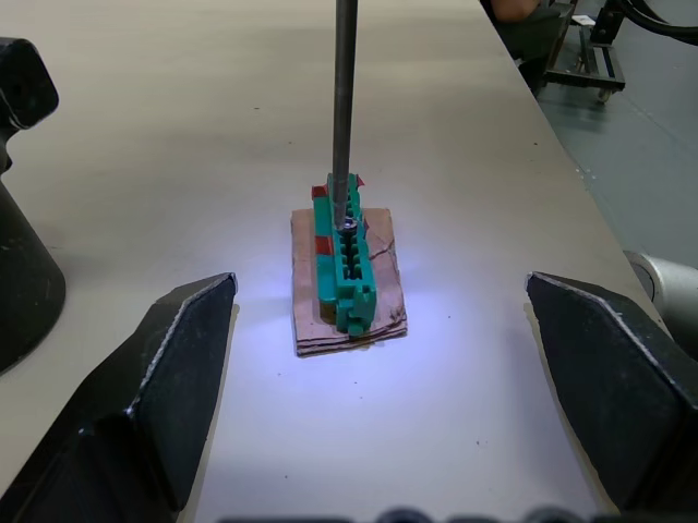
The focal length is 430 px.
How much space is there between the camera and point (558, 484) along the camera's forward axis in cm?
8.2

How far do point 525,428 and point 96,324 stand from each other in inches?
4.07

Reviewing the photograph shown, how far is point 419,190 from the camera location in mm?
146

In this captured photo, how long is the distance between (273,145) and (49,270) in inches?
3.45

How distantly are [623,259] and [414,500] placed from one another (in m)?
0.092

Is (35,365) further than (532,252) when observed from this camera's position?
No

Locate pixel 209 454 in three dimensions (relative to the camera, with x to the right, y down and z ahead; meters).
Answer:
(-0.027, 0.039, 0.085)

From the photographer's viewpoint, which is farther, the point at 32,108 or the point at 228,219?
the point at 228,219

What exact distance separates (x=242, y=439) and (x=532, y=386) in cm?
6.4

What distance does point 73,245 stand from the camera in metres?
0.126

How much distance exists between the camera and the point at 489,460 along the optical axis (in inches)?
3.36

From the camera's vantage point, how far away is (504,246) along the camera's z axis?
12.7 centimetres

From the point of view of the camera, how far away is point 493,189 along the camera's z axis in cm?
14.8

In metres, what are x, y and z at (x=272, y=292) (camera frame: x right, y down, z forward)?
(-0.020, 0.009, 0.115)

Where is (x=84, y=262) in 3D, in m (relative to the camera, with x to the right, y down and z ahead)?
(-0.075, 0.001, 0.121)

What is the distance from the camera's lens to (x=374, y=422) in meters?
0.091

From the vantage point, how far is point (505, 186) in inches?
5.85

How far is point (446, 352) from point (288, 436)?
41 mm

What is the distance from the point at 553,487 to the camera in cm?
8.2

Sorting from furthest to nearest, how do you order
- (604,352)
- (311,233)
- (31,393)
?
(311,233)
(31,393)
(604,352)

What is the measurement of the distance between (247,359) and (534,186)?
11.2cm

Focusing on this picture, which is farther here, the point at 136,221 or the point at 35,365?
the point at 136,221

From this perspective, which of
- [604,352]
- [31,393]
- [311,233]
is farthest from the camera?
[311,233]
